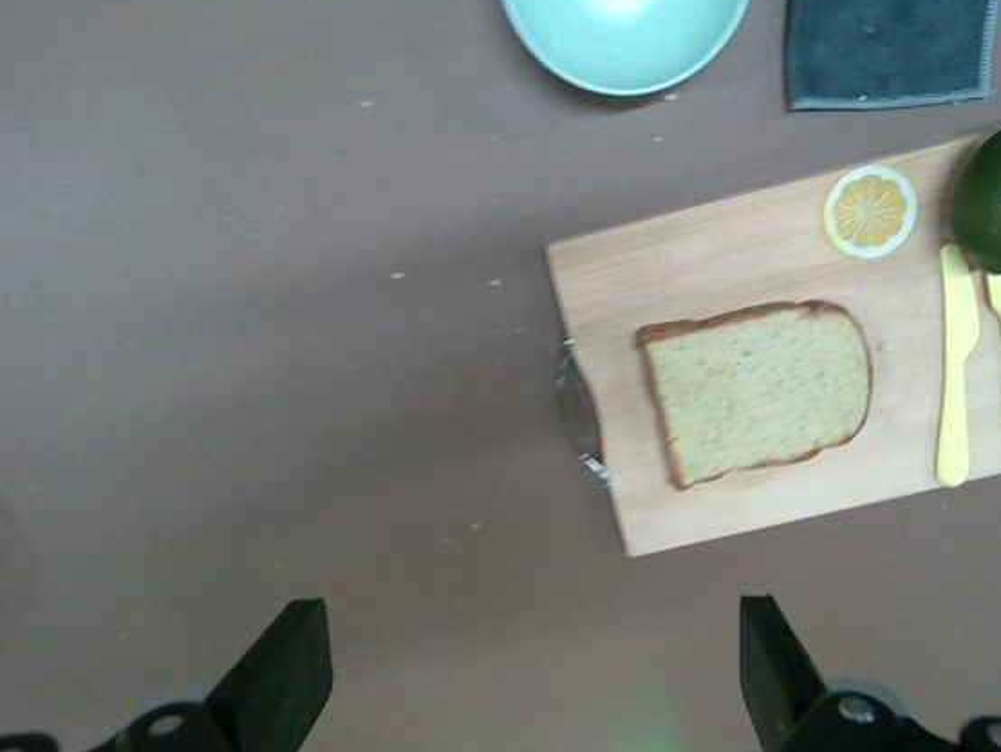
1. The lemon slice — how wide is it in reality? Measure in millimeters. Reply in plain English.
I'd put it at 59 mm.
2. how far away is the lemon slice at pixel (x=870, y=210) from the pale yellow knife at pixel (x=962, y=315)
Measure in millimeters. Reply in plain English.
I get 99 mm.
